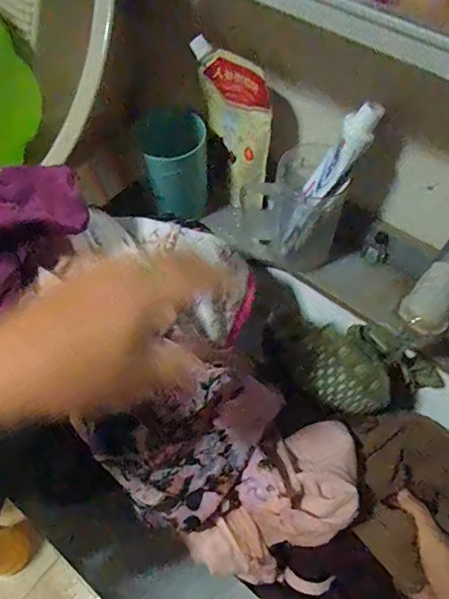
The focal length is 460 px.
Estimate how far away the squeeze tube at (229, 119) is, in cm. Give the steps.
Opposite edges: (201, 34), (243, 206)
True size ~ 19.9 cm
Size in the image = sqrt((243 - 201)**2 + (206 - 34)**2) = 177 px
Depth = focal length * true size / size in the image = 460 * 19.9 / 177 = 51.7 cm
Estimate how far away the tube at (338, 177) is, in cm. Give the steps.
Opposite edges: (377, 103), (284, 254)
True size ~ 18.0 cm
Size in the image = sqrt((377 - 284)**2 + (254 - 103)**2) = 177 px
Depth = focal length * true size / size in the image = 460 * 18.0 / 177 = 46.8 cm
